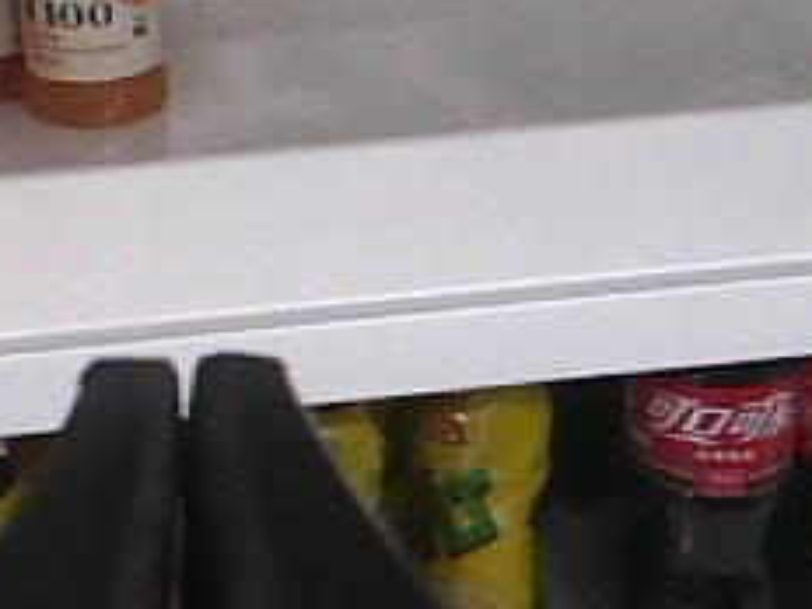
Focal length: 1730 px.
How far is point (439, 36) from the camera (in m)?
0.853
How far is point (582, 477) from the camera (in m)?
0.913
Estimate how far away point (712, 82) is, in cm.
78.7
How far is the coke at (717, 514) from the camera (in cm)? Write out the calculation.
Physical size ≈ 6.3 cm
Edge pixels: (636, 513), (772, 516)
Apparent size = √((772 - 636)² + (516 - 513)²) = 136 px
Distance from the camera = focal length · physical size / apparent size = 1730 · 6.3 / 136 = 80.1 cm
